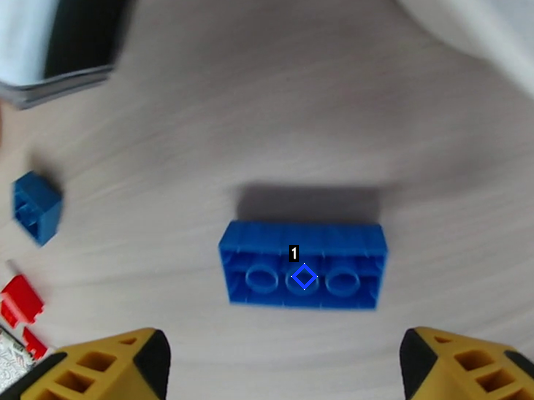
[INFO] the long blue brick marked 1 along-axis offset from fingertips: 3.4 centimetres
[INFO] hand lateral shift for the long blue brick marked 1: 0.3 centimetres to the right
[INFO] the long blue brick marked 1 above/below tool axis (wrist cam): 0.3 centimetres up
